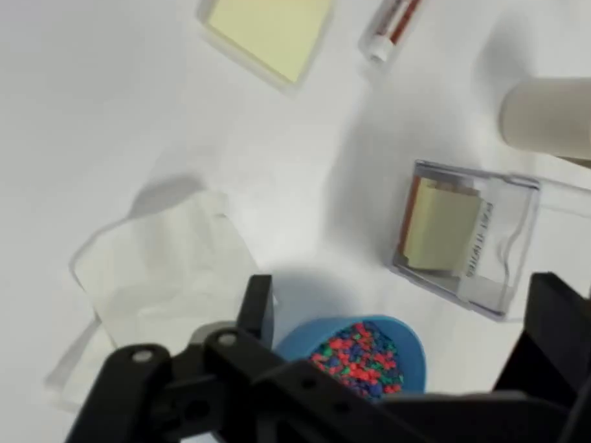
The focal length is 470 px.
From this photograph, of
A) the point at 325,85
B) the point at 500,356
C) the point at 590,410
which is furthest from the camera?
the point at 500,356

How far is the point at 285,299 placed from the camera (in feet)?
1.381

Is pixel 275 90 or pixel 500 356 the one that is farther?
pixel 500 356

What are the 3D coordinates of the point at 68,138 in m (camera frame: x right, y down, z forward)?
(-0.140, -0.051, 0.301)

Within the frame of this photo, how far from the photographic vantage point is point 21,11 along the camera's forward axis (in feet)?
0.894

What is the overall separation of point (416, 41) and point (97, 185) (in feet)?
0.979

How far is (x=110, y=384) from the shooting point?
0.324 ft

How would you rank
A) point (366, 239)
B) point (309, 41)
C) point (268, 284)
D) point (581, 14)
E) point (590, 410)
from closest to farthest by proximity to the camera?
point (590, 410) → point (268, 284) → point (309, 41) → point (366, 239) → point (581, 14)

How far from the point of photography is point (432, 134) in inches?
18.42

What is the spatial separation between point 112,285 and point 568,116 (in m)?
0.427

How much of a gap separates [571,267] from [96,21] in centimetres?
40.7

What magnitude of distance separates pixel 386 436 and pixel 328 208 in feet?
1.151

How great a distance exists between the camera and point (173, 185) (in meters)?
0.343

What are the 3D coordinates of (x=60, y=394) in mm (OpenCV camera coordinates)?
(-164, 121, 337)

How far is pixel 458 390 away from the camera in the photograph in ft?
1.993

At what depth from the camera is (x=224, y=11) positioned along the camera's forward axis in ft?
1.050

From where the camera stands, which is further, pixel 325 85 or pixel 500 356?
pixel 500 356

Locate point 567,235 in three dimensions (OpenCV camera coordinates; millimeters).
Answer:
(224, 12, 383)

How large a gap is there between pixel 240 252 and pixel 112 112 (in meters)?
0.139

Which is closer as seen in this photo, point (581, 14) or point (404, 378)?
point (404, 378)

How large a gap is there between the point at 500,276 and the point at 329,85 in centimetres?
20.5

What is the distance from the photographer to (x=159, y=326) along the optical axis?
14.21 inches

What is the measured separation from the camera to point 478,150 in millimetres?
511
